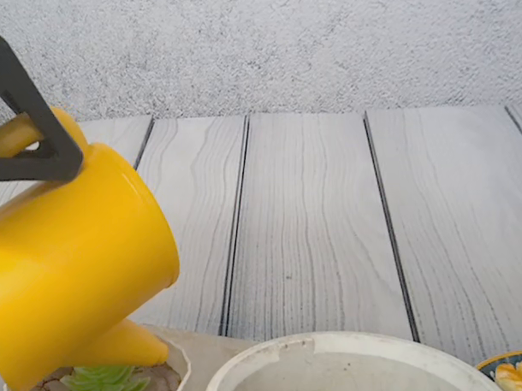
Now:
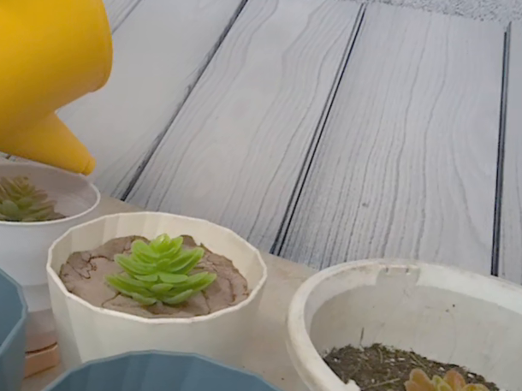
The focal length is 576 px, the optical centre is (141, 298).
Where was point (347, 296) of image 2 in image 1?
[257, 376]
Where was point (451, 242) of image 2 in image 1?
[368, 295]
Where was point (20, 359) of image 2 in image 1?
out of view
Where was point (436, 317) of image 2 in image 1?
[338, 377]
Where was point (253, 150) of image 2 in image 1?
[186, 248]
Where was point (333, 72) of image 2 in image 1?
[237, 172]
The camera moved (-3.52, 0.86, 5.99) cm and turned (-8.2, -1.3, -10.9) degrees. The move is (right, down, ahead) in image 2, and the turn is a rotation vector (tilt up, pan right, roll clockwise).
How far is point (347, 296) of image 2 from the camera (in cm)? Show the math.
Same point in image 1: (257, 376)
Lens distortion: small
Without the rotation = (257, 376) rotated by (8.2, 1.3, 10.9) degrees = (260, 315)
Parallax in x = 260 - 347 = -87 px
Pixels from centre = 260 - 141 = 119 px
Depth = (focal length × move right - pixels from centre × move ahead) / parallax = (576 × (-3.52) - 119 × 5.99) / (-87) = (-2027.52 - 712.81) / (-87) = -2740.33 / (-87) = 31.5 cm
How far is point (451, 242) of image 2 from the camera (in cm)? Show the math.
Same point in image 1: (368, 295)
Lens distortion: small
Without the rotation = (368, 295) rotated by (8.2, 1.3, 10.9) degrees = (389, 257)
Parallax in x = 389 - 451 = -62 px
Pixels from centre = 389 - 141 = 248 px
Depth = (focal length × move right - pixels from centre × move ahead) / parallax = (576 × (-3.52) - 248 × 5.99) / (-62) = (-2027.52 - 1485.52) / (-62) = -3513.04 / (-62) = 56.7 cm
